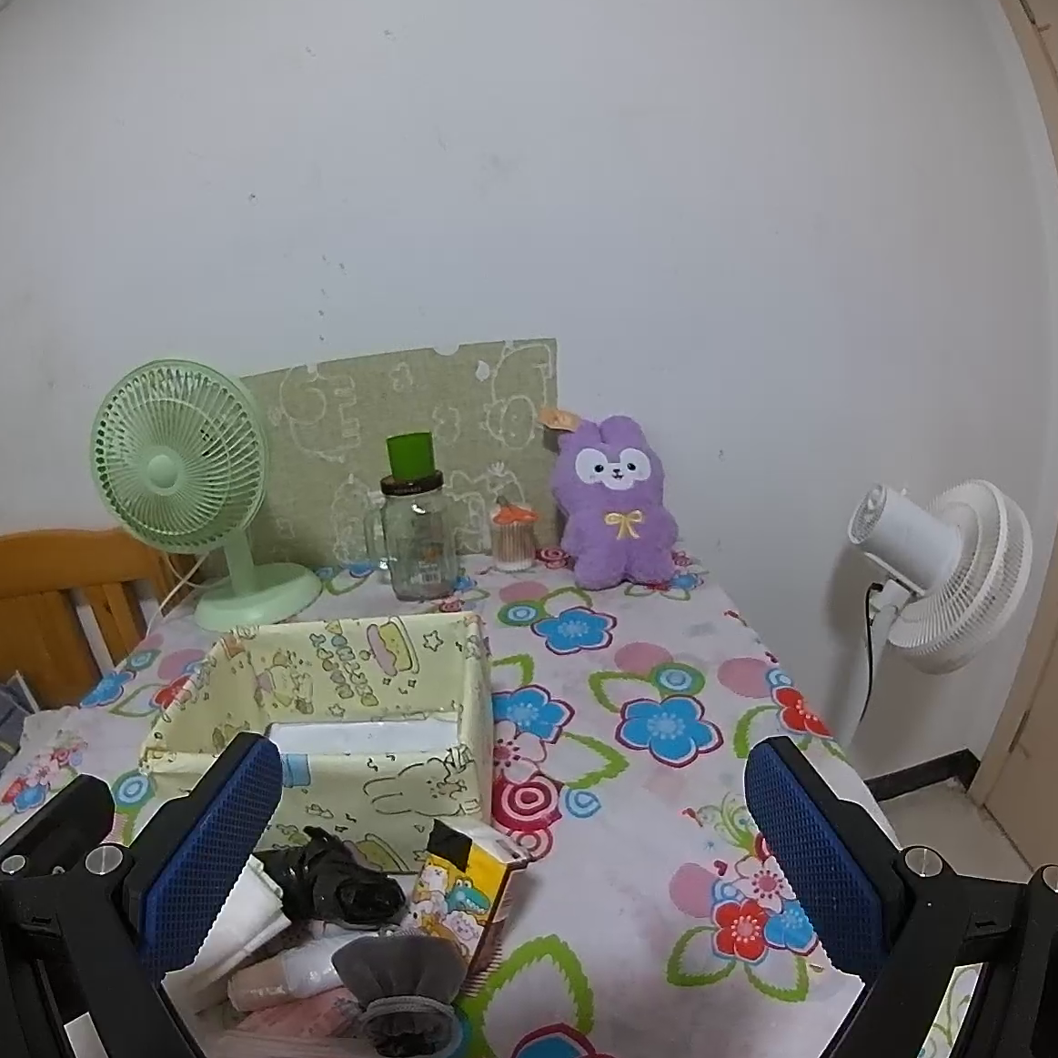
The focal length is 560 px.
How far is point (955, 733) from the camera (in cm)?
100.0
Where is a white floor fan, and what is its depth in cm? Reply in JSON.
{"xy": [959, 554], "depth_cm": 57.6}
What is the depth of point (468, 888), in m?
0.23
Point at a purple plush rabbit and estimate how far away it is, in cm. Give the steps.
Position in the image: (619, 534)
Edge pixels: (564, 511), (663, 495)
Span in pixels = sqrt((663 - 564)**2 + (511 - 495)**2) = 100 px
Actual span ~ 11.9 cm
Distance = focal length * actual span / span in pixels = 560 * 11.9 / 100 = 66.6 cm
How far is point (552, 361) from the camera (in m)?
0.68
